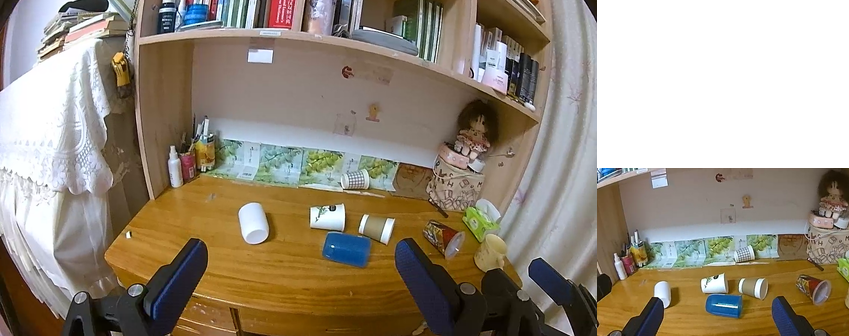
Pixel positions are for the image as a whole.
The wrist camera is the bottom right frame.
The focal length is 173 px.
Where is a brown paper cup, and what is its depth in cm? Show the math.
Location: (753, 287)
Edges: (737, 288), (767, 288)
Apparent span = 767 - 737 = 30 px
Actual span ≈ 9.9 cm
Distance = focal length * actual span / apparent span = 173 * 9.9 / 30 = 57.1 cm
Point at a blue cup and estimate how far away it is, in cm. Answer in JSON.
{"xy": [724, 305], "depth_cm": 47.7}
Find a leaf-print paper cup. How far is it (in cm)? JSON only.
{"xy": [714, 283], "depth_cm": 57.5}
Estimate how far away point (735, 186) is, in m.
0.724
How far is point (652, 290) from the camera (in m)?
0.650
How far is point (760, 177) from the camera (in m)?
0.693
